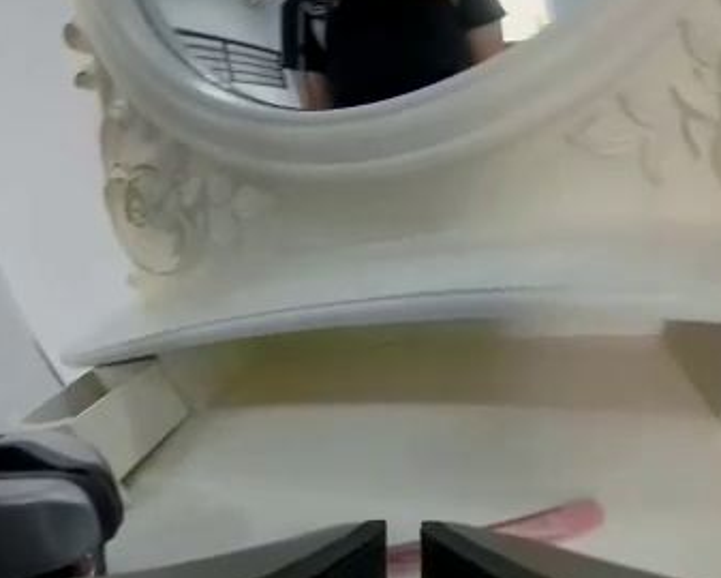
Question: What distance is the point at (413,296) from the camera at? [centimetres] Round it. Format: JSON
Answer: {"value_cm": 14}

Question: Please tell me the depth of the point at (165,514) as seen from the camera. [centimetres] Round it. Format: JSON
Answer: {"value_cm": 17}

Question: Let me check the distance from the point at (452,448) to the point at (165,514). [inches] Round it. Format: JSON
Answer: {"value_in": 8}

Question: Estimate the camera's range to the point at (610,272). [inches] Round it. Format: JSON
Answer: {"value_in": 4}

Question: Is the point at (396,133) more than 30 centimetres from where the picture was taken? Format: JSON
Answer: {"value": false}

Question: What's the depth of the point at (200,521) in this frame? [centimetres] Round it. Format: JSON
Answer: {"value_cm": 16}

